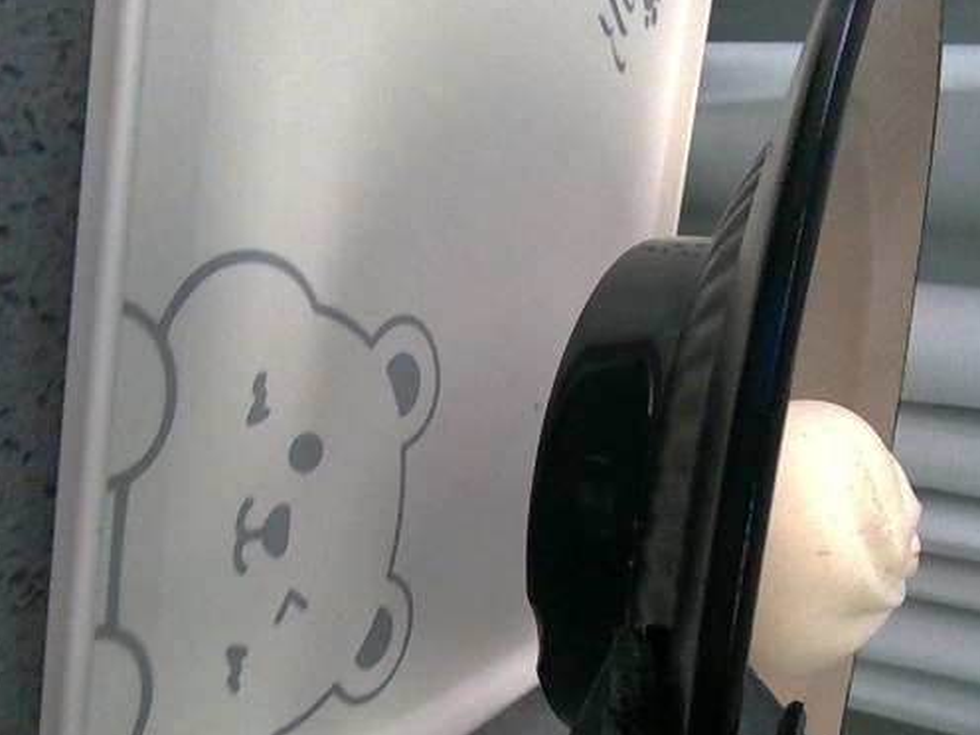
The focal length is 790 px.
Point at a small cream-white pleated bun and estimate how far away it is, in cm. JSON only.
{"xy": [842, 546], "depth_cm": 14.3}
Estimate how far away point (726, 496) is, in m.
0.070
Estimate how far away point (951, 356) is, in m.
0.345
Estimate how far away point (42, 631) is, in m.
0.124
